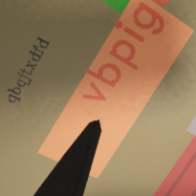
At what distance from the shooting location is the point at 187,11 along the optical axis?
0.534 ft

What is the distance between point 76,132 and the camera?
19.7cm

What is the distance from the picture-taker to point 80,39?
6.96 inches

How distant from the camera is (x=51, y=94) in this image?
0.623 ft

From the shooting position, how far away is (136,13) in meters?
0.168

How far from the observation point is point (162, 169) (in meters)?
0.200

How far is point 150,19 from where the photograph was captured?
0.168 meters
